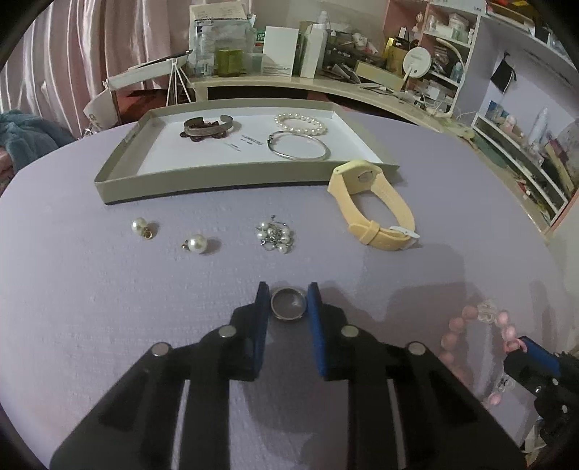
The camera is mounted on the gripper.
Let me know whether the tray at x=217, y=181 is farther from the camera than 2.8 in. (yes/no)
Yes.

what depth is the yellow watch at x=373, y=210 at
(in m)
~0.191 m.

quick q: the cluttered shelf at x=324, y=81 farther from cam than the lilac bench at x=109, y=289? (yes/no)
Yes.

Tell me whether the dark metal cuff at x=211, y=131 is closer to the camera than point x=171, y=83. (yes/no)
Yes.

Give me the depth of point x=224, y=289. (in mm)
~128 mm.

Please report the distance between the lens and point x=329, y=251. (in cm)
~15.5 cm.

